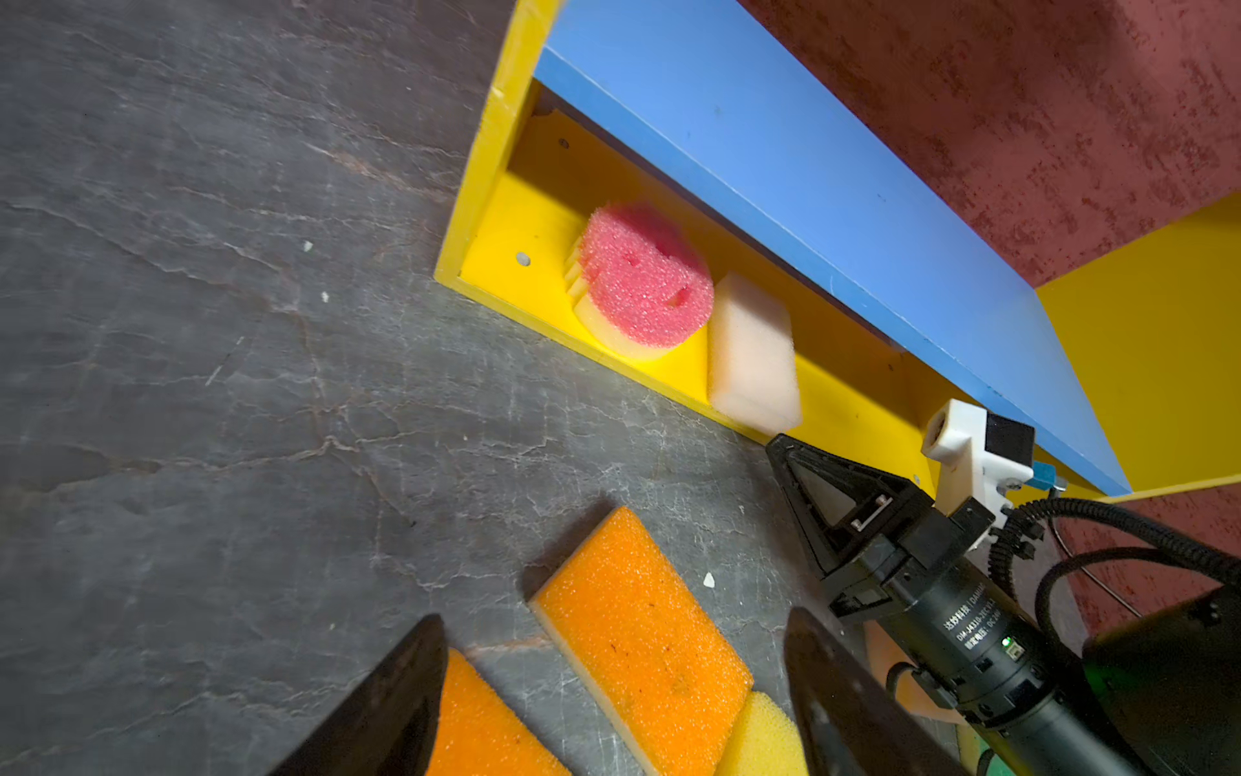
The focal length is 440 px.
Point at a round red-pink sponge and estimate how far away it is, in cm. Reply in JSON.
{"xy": [652, 292], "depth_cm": 27.9}
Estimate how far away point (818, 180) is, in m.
0.242
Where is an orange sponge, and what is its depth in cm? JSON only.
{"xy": [648, 653], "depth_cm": 21.7}
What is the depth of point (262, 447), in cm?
18.5
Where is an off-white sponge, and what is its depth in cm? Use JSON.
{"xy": [752, 386], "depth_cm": 31.3}
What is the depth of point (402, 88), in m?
0.304
